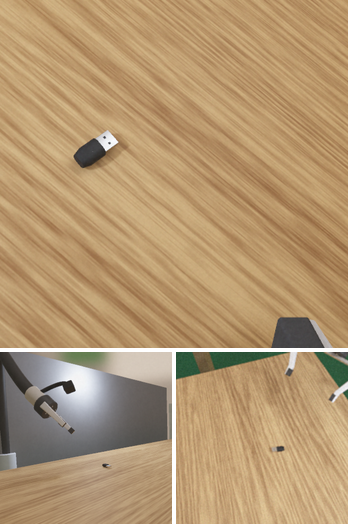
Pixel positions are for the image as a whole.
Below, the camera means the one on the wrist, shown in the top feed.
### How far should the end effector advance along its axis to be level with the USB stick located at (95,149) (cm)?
Around 15.8cm

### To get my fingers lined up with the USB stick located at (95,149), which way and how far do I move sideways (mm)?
15mm left

